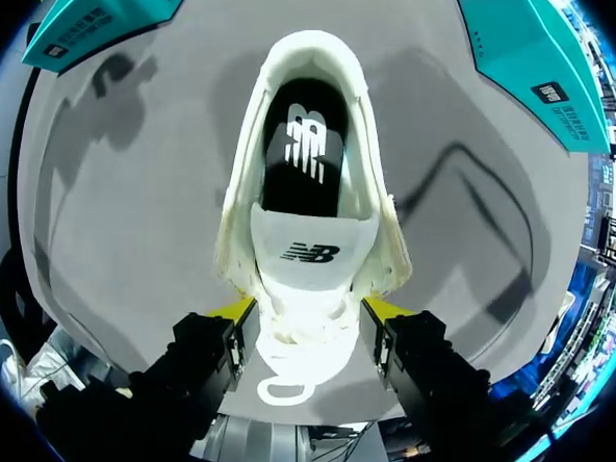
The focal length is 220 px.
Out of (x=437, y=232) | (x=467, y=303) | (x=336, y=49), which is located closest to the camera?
(x=336, y=49)

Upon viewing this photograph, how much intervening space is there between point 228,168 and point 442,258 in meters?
0.248

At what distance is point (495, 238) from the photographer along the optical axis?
217mm

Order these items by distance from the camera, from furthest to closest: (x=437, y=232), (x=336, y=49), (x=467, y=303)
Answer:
(x=467, y=303), (x=437, y=232), (x=336, y=49)

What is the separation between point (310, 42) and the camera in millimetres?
67

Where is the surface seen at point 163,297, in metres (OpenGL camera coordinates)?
(-0.176, -0.083, -0.220)

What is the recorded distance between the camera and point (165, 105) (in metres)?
0.173

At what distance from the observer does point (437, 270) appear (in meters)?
0.222

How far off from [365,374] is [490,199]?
285mm

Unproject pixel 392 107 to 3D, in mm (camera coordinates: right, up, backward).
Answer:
(84, 121, -182)

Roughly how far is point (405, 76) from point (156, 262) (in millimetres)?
344

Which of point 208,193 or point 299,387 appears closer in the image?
point 208,193

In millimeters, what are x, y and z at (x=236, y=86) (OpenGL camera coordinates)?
(-70, 139, -174)

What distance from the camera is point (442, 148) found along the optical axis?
0.628 feet

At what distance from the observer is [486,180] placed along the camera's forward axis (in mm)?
200

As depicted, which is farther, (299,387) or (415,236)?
(299,387)

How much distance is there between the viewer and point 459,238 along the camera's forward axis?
214 millimetres

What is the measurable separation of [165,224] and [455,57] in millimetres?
398

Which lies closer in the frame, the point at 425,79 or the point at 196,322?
the point at 196,322

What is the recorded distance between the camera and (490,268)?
22.6 centimetres

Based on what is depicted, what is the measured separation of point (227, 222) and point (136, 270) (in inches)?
8.43

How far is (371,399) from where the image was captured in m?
0.271

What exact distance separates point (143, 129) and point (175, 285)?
183 mm
